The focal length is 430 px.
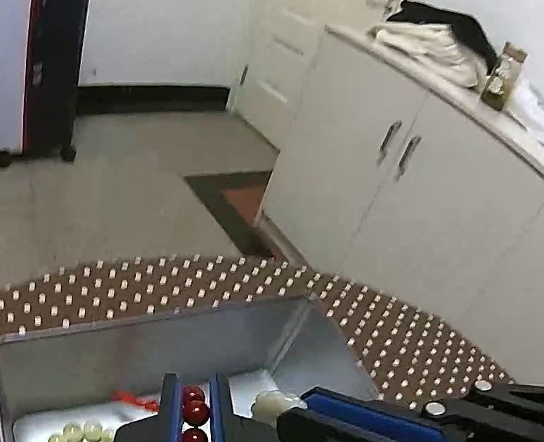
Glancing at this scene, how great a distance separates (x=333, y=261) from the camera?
4.215 ft

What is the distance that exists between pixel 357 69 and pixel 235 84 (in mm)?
1400

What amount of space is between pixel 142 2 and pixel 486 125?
64.51 inches

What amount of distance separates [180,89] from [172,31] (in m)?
0.341

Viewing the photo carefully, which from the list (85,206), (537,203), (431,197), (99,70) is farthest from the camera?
(99,70)

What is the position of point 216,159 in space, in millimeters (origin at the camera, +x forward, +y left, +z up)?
(1917, 243, 274)

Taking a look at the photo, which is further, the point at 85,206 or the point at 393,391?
the point at 85,206

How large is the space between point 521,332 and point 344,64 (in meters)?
0.819

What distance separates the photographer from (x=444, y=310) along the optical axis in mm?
994

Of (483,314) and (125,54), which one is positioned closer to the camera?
(483,314)

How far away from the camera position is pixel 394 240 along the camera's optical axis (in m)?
1.105

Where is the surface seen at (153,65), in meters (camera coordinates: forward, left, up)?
(2.074, 0.572, 0.814)

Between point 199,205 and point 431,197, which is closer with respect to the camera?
point 431,197

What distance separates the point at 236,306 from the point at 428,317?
0.207 m

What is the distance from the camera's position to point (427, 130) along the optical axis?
3.240 feet

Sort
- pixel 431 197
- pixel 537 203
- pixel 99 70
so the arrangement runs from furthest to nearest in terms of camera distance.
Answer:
pixel 99 70, pixel 431 197, pixel 537 203

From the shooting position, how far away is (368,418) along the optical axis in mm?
129

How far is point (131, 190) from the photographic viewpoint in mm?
1535

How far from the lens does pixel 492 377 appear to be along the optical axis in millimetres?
299

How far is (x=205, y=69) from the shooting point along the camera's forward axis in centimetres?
226.1

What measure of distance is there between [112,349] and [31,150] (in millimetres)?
1545

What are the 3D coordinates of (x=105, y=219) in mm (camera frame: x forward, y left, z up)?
(1360, 546, 13)

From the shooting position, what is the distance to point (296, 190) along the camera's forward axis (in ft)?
4.554
